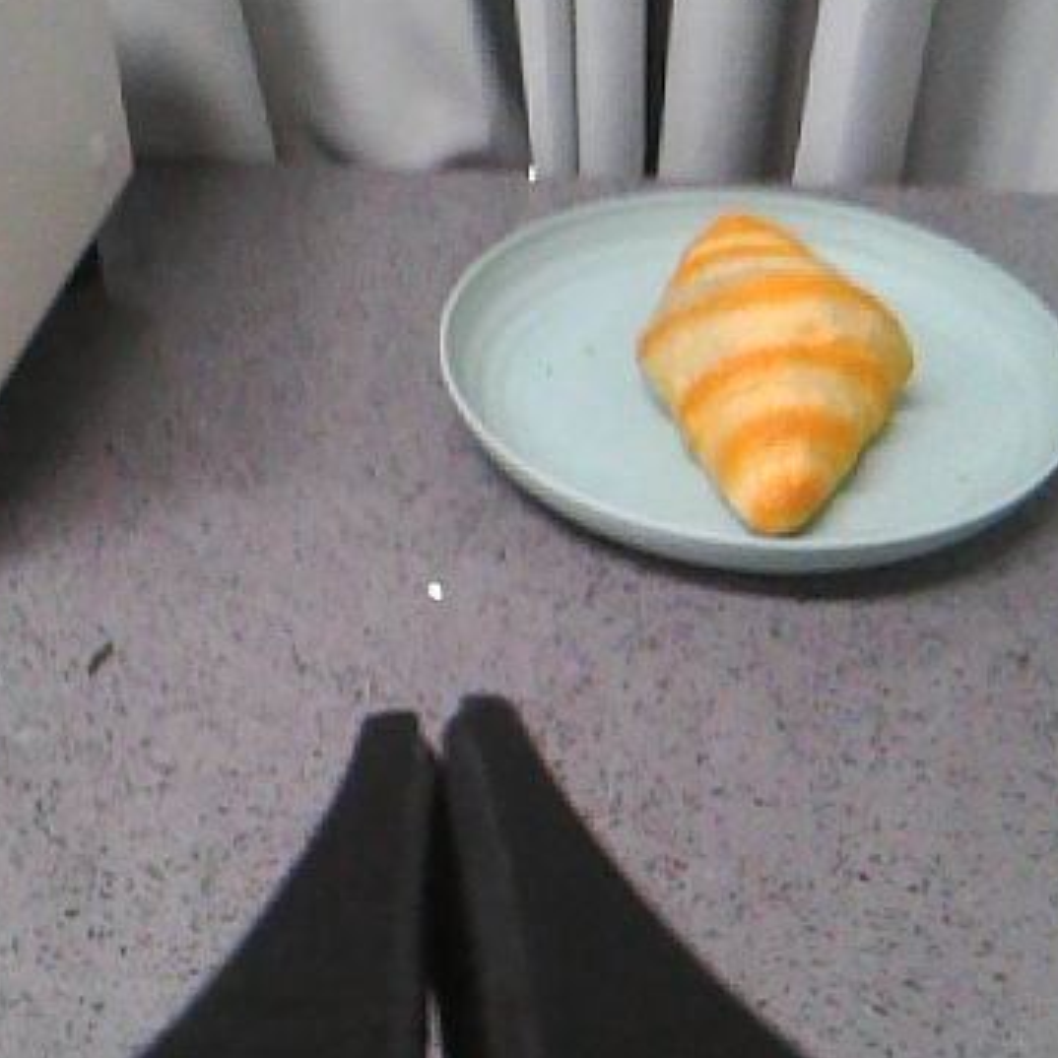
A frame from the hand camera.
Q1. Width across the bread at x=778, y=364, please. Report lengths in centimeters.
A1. It measures about 7.9cm.

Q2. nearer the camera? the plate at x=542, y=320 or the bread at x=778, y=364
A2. Looks like the bread.

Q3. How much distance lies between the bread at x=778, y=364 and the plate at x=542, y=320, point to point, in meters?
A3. The distance is about 0.109m.

